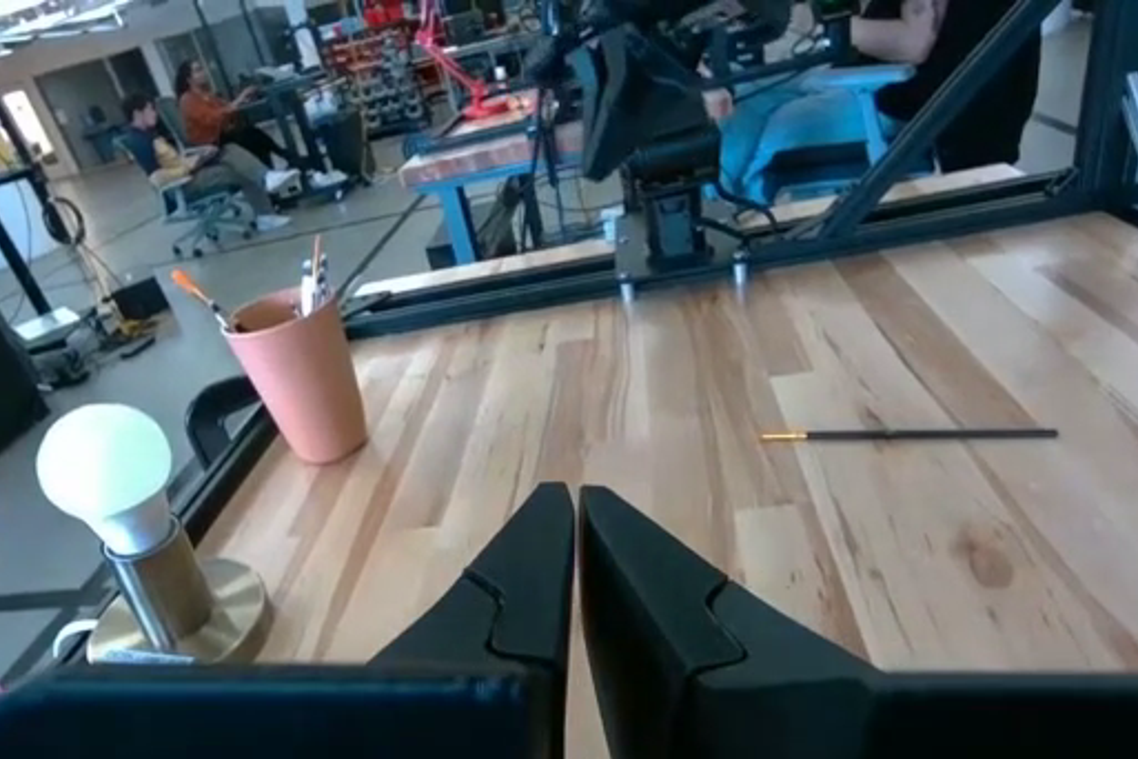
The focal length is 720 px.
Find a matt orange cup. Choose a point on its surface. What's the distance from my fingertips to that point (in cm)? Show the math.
Where the fingertips would meet: pixel (576, 530), depth ≈ 11.0 cm
Matt orange cup: pixel (291, 351), depth ≈ 50.9 cm
Ahead = object depth - fingertip depth = 50.9 - 11.0 = 39.9 cm
Right of the fingertips ≈ -16.5 cm
Down from the fingertips ≈ -5.7 cm
Straight-line distance = √(ahead² + right² + down²) = √(39.9² + (-16.5)² + (-5.7)²) = 43.6 cm
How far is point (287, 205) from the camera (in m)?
5.278
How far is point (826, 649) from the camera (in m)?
0.061
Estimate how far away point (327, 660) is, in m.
0.382
